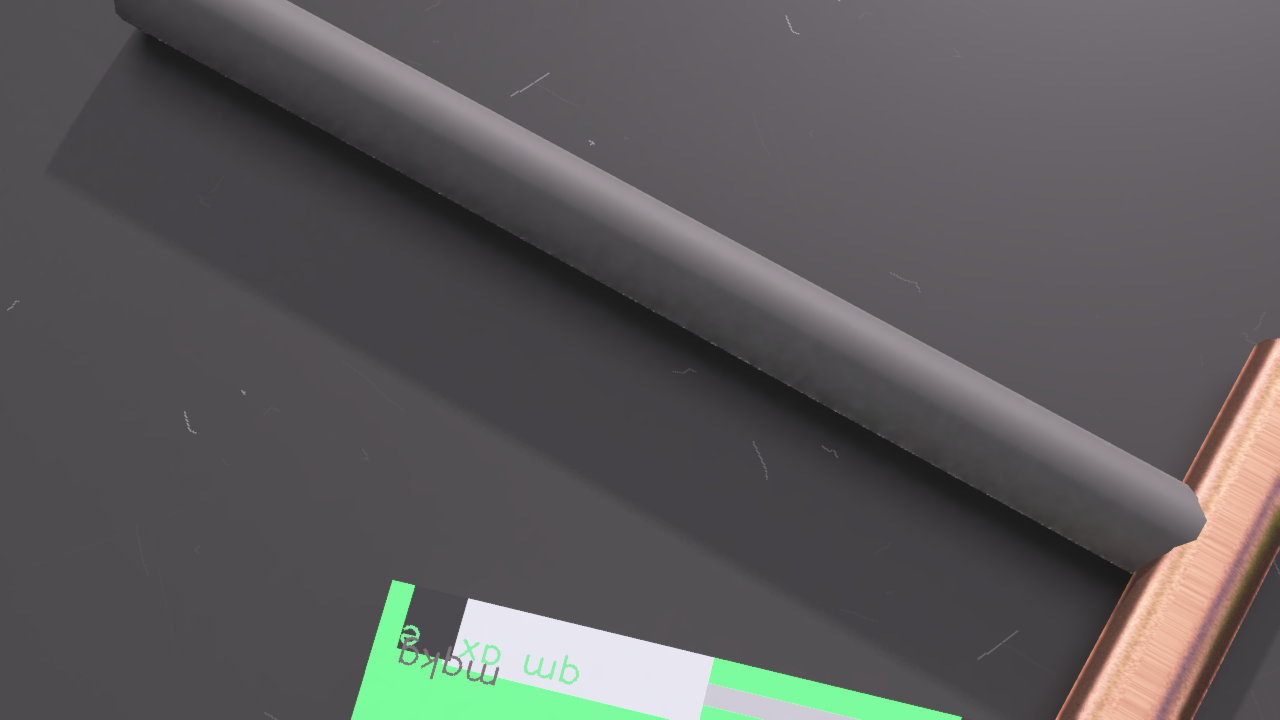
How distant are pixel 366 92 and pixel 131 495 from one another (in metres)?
0.116

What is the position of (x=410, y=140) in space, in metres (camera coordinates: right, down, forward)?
(-0.057, -0.055, 0.556)

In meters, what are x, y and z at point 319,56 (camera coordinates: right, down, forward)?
(-0.081, -0.077, 0.561)

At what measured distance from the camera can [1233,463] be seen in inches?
20.54

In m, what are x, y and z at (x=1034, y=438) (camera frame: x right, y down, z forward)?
(0.093, 0.018, 0.523)

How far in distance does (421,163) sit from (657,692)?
14.6 cm

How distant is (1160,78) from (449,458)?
0.214 m

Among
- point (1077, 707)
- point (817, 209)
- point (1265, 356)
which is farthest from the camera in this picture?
point (817, 209)

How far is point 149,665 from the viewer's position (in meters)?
0.527

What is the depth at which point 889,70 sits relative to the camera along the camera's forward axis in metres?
0.590

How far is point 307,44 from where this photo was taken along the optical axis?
56.3 centimetres

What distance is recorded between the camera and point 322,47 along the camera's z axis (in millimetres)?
562

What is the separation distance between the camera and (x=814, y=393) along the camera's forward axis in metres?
0.539

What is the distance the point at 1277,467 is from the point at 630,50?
0.654 feet

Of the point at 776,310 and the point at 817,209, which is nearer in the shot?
the point at 776,310

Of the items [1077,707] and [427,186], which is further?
[427,186]

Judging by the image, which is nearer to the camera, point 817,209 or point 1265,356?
point 1265,356

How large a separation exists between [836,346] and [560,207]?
0.251ft

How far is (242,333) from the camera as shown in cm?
56.0

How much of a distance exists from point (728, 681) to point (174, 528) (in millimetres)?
140

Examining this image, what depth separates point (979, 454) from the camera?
20.69 inches

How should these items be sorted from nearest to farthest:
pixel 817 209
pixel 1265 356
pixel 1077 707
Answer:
pixel 1077 707 → pixel 1265 356 → pixel 817 209

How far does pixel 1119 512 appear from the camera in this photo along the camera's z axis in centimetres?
51.8
